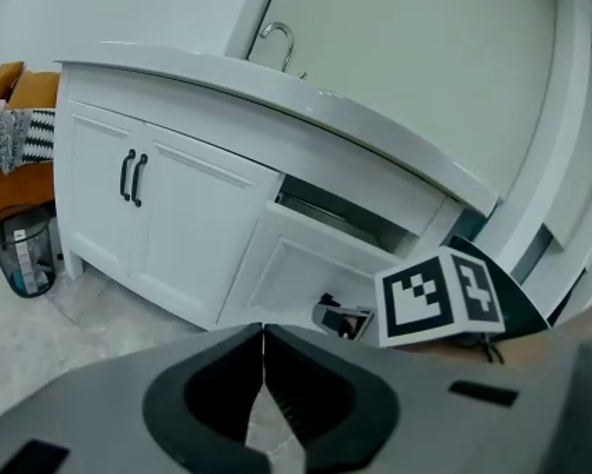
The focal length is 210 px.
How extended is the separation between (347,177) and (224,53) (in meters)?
0.738

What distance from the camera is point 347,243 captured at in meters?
0.261

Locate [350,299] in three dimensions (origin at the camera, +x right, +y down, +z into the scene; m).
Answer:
(0.082, 0.093, 0.309)

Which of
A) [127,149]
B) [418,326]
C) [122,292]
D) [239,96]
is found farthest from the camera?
[122,292]

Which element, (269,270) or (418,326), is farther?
(269,270)

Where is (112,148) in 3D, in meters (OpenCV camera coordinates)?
(-0.401, -0.196, 0.331)

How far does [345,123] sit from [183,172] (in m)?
0.303

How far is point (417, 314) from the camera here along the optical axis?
0.143 metres

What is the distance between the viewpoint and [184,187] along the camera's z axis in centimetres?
36.9

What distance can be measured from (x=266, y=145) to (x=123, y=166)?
0.311 m

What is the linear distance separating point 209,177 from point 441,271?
37.2 centimetres

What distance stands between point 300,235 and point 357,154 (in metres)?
0.180

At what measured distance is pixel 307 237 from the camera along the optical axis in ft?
0.851

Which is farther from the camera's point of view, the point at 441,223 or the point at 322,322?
the point at 441,223

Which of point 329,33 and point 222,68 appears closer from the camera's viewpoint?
point 222,68

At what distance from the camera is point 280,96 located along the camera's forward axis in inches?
10.35

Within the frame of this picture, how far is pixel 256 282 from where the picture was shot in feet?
1.019

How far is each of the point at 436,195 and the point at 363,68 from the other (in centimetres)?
77.5

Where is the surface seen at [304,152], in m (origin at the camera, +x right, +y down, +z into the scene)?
(0.017, -0.140, 0.333)

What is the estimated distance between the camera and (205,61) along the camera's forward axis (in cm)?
23.8

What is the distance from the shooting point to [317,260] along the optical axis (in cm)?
27.7

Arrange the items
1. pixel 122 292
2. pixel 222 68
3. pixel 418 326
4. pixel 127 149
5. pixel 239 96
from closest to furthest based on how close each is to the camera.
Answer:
pixel 418 326 → pixel 222 68 → pixel 239 96 → pixel 127 149 → pixel 122 292

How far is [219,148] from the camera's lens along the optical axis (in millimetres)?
335
